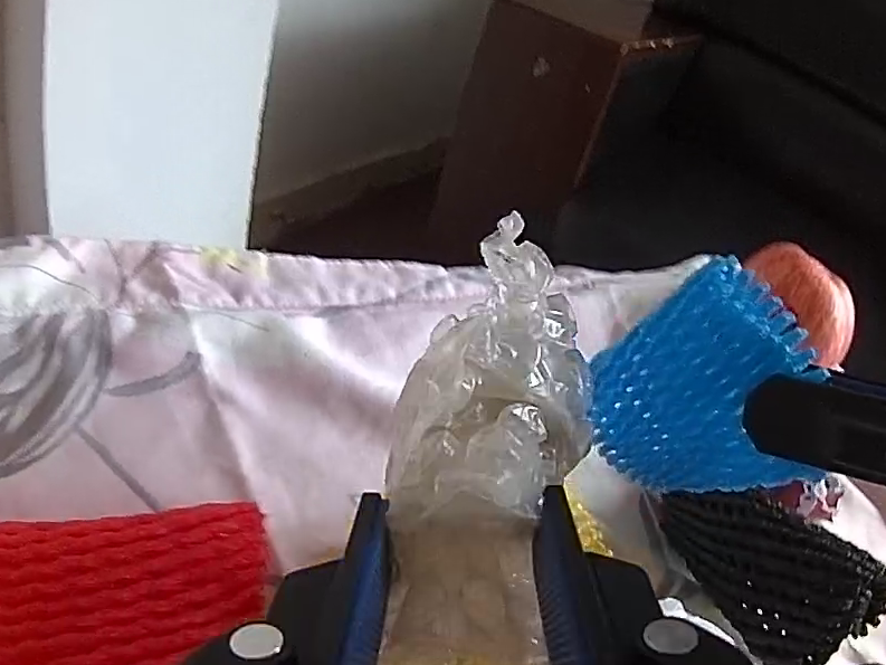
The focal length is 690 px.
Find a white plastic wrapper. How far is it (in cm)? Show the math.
Pixel: (492, 410)
Opposite edges: (391, 452), (564, 476)
Span in the image = √((564 − 391)² + (476 − 452)²) = 175 px
Real span ≈ 3.3 cm
Depth = focal length × real span / span in the image = 690 × 3.3 / 175 = 13.0 cm
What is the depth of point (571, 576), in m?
0.095
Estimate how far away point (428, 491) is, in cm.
11.5
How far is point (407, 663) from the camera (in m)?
0.116
